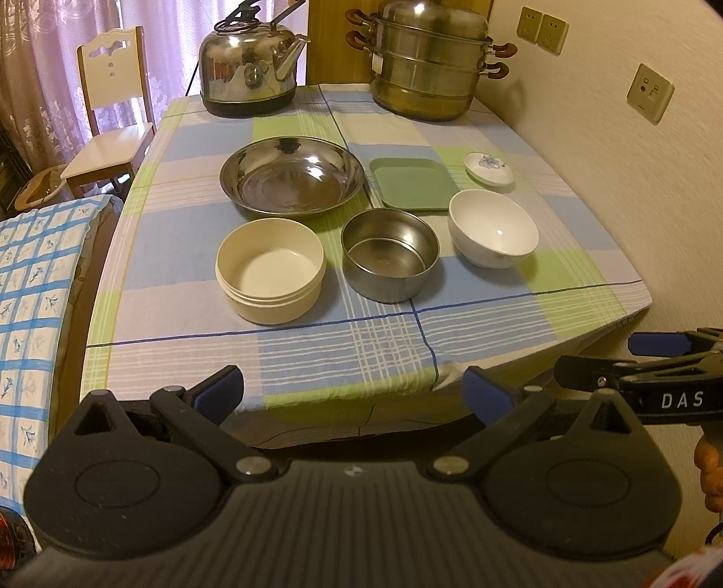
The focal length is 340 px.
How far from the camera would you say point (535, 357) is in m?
0.354

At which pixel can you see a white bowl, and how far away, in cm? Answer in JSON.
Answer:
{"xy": [494, 227], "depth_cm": 42.3}

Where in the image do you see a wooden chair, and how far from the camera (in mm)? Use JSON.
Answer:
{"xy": [111, 144], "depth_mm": 1175}

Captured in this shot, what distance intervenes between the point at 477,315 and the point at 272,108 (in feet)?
1.935

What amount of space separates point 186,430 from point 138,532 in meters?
0.035

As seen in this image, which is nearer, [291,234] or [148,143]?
[291,234]

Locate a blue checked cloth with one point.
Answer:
(32, 290)

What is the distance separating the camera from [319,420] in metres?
0.335

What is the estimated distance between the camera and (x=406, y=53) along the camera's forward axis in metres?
0.565

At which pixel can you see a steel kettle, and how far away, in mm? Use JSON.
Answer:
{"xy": [250, 68], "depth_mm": 550}

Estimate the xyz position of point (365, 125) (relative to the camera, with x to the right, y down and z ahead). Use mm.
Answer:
(28, -334, 642)

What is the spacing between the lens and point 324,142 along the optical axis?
1.704ft

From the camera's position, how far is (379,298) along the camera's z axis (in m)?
0.370

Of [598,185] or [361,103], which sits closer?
[598,185]

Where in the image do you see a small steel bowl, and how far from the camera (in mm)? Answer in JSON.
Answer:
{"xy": [390, 260], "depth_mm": 410}

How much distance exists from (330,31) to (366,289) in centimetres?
70.5

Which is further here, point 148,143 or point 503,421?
point 148,143

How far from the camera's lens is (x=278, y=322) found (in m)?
0.338

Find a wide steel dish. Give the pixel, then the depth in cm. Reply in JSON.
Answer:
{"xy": [292, 180], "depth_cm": 49.1}

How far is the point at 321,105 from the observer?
689 millimetres

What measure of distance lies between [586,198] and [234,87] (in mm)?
764

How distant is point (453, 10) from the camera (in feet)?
1.618

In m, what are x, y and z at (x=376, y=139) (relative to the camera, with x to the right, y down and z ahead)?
(0.047, -0.285, 0.608)
